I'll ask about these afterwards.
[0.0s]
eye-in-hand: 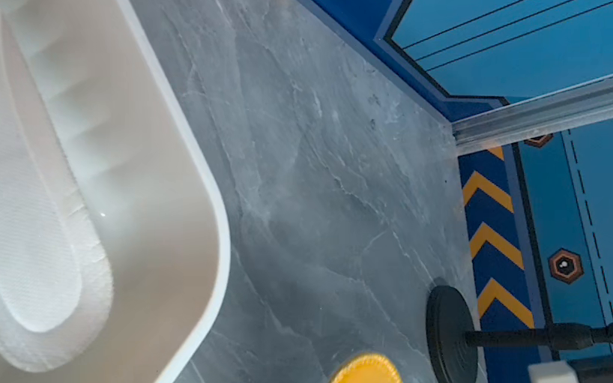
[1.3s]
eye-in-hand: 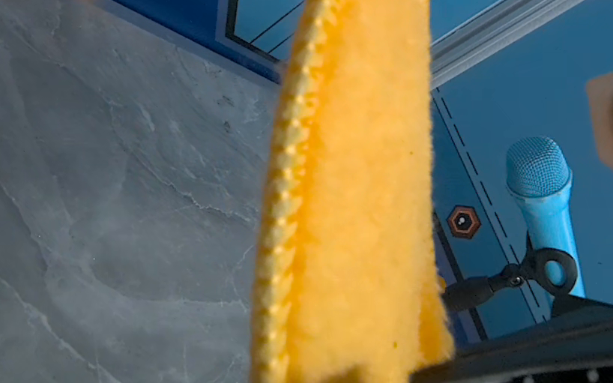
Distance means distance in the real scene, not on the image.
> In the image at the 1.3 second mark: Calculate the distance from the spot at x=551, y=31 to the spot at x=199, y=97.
Around 19.7 in, point to point.
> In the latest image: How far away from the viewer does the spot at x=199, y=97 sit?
19.7 in, roughly.
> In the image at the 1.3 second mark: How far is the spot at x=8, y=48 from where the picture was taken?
It's about 13.1 in away.
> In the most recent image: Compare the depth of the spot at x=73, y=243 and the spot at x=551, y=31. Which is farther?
The spot at x=551, y=31 is more distant.
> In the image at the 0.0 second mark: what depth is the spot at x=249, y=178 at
It's 15.2 in away.
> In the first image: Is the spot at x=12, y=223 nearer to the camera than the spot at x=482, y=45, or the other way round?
The spot at x=12, y=223 sits closer.
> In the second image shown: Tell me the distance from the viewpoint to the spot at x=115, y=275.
I'd say 13.2 in.
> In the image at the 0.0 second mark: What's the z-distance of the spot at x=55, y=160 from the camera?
Its depth is about 8.5 in.
